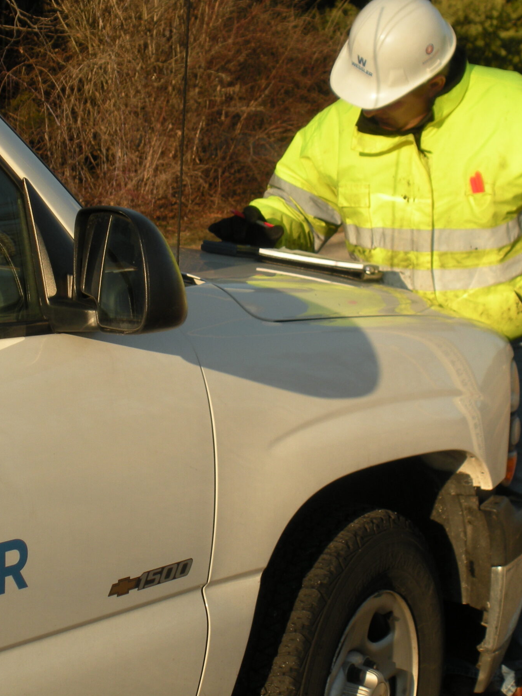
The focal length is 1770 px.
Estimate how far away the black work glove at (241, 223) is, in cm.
400.0
